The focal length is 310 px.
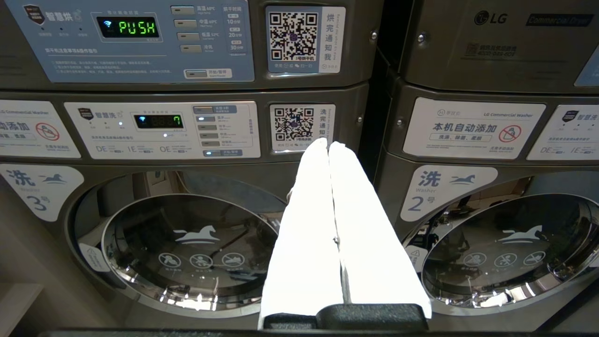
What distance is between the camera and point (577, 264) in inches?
30.32

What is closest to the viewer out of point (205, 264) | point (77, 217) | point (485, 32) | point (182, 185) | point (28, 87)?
point (485, 32)

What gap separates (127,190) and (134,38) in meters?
0.308

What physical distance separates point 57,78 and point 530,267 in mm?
1045

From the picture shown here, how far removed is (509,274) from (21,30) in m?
1.072

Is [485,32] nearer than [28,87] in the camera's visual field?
Yes

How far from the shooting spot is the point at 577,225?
2.216ft

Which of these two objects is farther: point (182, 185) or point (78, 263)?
point (78, 263)

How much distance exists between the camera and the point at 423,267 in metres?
0.751

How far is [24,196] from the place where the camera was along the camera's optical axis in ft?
1.976

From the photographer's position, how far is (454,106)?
18.30 inches

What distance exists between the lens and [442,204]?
0.603m

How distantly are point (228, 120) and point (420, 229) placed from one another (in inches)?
18.02

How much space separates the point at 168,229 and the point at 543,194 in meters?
0.769

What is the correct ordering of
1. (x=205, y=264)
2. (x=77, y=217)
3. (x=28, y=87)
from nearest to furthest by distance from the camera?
(x=28, y=87) → (x=77, y=217) → (x=205, y=264)

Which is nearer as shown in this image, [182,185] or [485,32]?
[485,32]

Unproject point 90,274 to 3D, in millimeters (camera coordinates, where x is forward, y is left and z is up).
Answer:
(763, 522, -254)

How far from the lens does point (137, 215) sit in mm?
652

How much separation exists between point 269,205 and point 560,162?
0.523 metres

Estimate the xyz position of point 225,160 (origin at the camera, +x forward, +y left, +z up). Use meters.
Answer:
(0.519, 0.125, 0.019)

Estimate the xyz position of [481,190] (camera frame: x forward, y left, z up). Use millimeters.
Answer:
(573, -337, -34)

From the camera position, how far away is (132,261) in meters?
0.747

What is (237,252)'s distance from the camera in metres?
0.718
